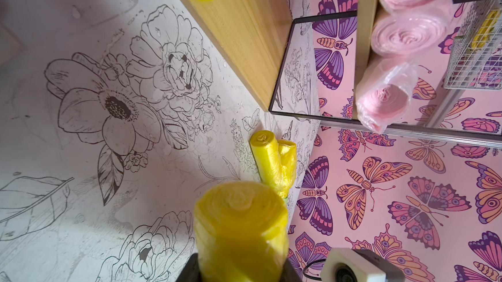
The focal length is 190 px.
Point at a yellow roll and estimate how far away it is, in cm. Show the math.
Position in the image: (240, 212)
Endpoints: (198, 256), (286, 256)
Size in pixels = 286 - 198 = 88 px
True size ~ 3.6 cm
Distance from the camera = focal length * true size / size in pixels = 190 * 3.6 / 88 = 7.8 cm
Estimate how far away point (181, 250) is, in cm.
27.6
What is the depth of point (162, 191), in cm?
22.9
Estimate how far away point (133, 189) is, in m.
0.198
